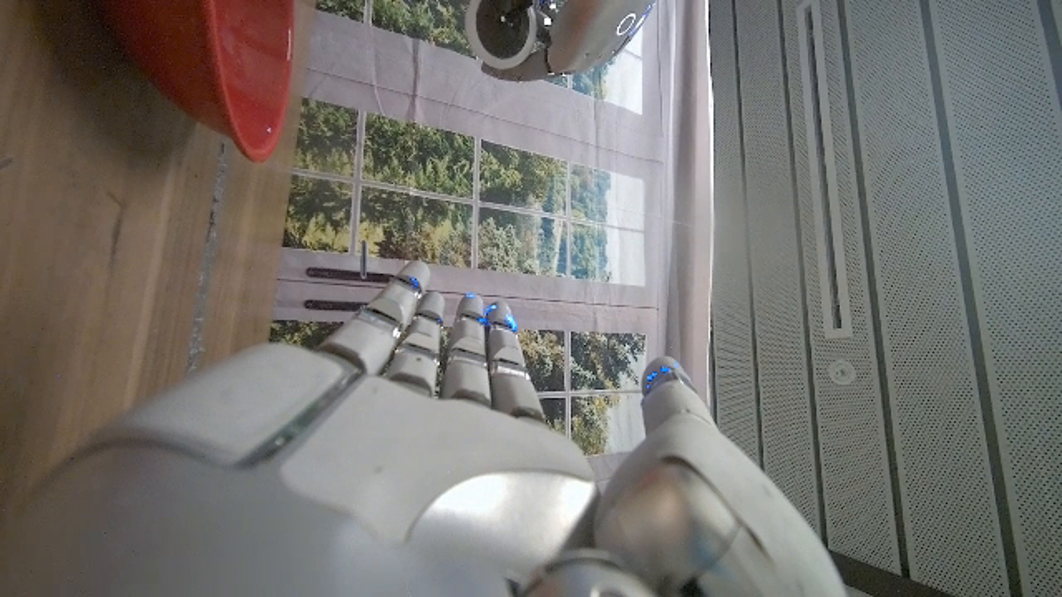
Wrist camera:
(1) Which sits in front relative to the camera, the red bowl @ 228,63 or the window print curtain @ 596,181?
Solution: the red bowl
